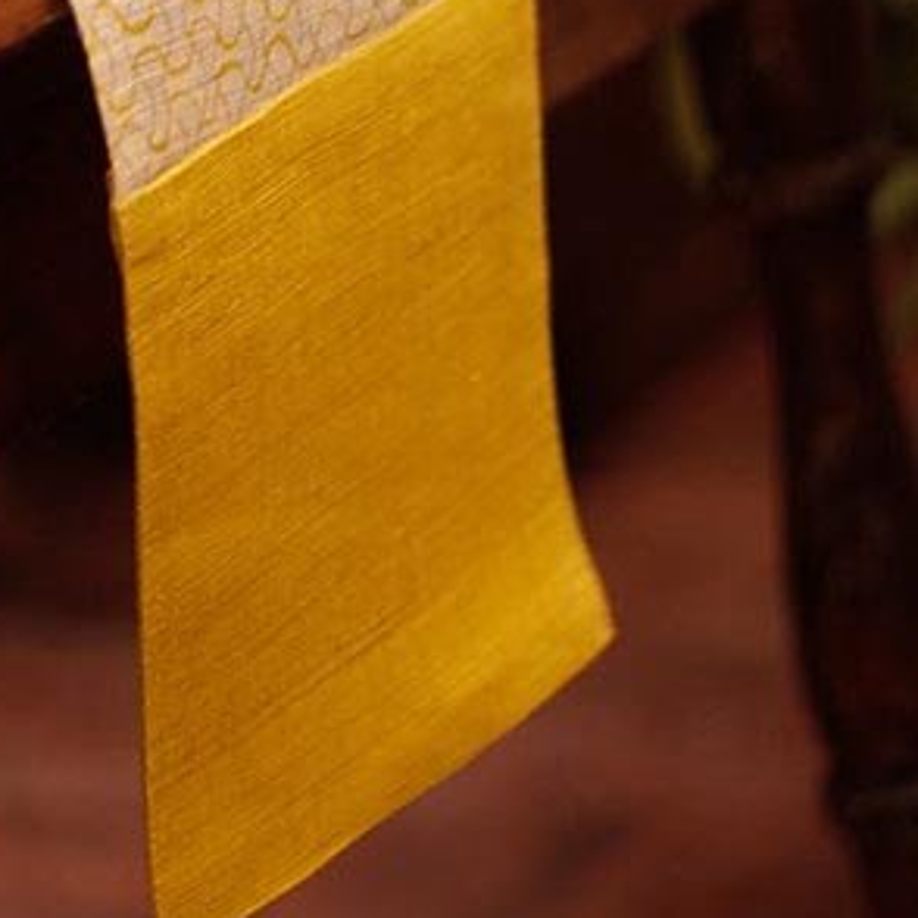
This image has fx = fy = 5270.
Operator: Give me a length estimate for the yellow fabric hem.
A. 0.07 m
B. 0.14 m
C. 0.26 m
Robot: C. 0.26 m
